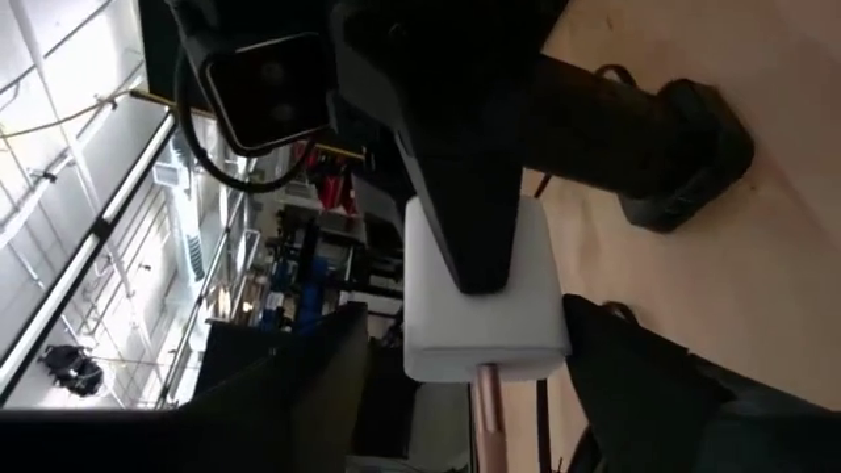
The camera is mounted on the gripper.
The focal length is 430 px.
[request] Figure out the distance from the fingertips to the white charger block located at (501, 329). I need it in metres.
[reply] 0.018 m
